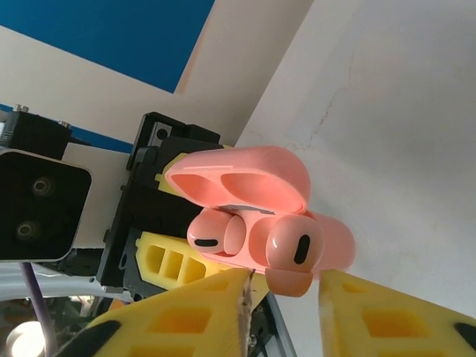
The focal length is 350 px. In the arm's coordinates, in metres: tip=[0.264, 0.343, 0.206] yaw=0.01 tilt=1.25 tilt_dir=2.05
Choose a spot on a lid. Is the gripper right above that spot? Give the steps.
Lid: at (263, 178)
Going straight down, the gripper lands at: (285, 284)
Error right in the image ≈ 0.005 m (measured parallel to the ground, though from here the point appears left of the landing spot)
Error up in the image ≈ 0.026 m
Image right, in the arm's axes = (cos(yaw), sin(yaw)) = (cos(0.01), sin(0.01)) = (1.000, 0.010)
Image up, in the arm's axes = (-sin(yaw), cos(yaw)) = (-0.010, 1.000)
Move = error right × image right + error up × image up = 0.005 × (1.000, 0.010) + 0.026 × (-0.010, 1.000) = (0.005, 0.026) m
Goal = tip + move = (0.264, 0.343) + (0.005, 0.026) = (0.269, 0.369) m
Distance to move = √(0.005² + 0.026²) = 0.026 m
Lined up (within 0.02 m)? 0.026 ≥ 0.02, so no
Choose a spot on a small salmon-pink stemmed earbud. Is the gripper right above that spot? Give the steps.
Small salmon-pink stemmed earbud: at (216, 231)
Going straight down, the gripper lands at: (285, 284)
Error right in the image ≈ -0.022 m
Error up in the image ≈ 0.018 m
Image right, in the arm's axes = (cos(yaw), sin(yaw)) = (cos(0.01), sin(0.01)) = (1.000, 0.010)
Image up, in the arm's axes = (-sin(yaw), cos(yaw)) = (-0.010, 1.000)
Move = error right × image right + error up × image up = -0.022 × (1.000, 0.010) + 0.018 × (-0.010, 1.000) = (-0.022, 0.018) m
Goal = tip + move = (0.264, 0.343) + (-0.022, 0.018) = (0.242, 0.361) m
Distance to move = √((-0.022)² + 0.018²) = 0.028 m
Lined up (within 0.02 m)? 0.028 ≥ 0.02, so no
